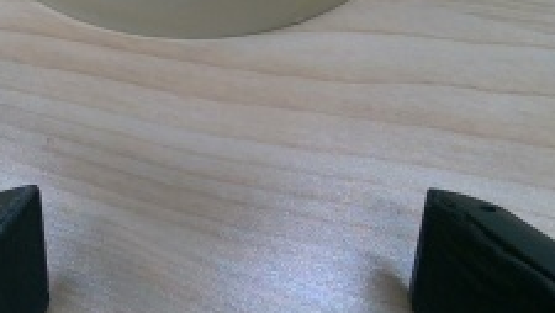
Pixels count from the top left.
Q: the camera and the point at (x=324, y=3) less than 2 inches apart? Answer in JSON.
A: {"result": false}
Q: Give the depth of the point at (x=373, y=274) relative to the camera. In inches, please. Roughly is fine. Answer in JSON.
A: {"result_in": 4}
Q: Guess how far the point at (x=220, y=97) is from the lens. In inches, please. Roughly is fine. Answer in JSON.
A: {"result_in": 5}
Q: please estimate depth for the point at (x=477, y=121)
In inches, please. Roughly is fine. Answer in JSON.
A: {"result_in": 5}
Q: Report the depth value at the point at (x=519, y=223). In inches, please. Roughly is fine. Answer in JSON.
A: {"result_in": 3}
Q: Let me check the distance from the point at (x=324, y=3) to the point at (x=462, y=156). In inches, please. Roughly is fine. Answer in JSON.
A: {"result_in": 2}
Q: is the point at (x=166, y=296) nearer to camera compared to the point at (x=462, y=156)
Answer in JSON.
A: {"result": true}
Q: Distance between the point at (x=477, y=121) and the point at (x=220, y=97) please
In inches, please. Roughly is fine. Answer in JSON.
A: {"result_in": 2}
